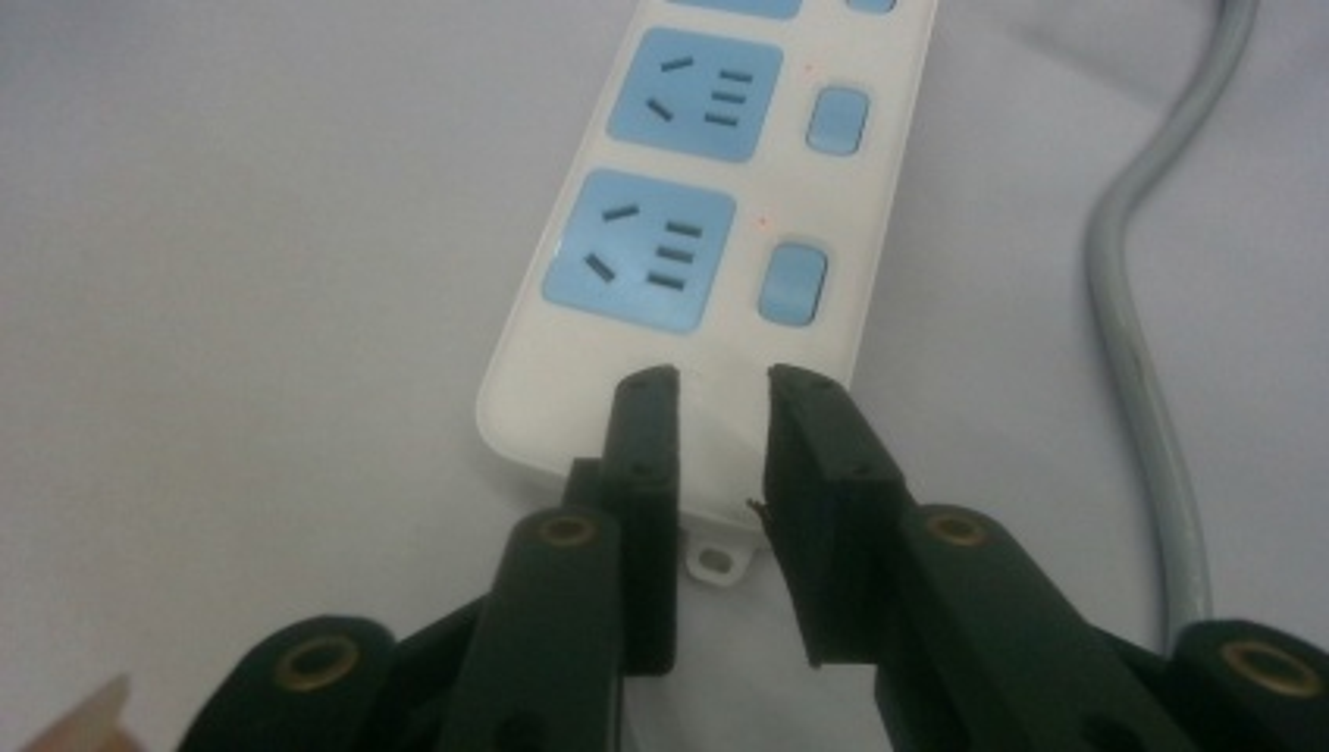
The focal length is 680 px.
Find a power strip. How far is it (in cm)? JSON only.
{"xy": [706, 236], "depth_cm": 14.4}
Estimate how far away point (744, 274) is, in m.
0.140
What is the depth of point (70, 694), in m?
0.149
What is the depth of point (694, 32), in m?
0.163
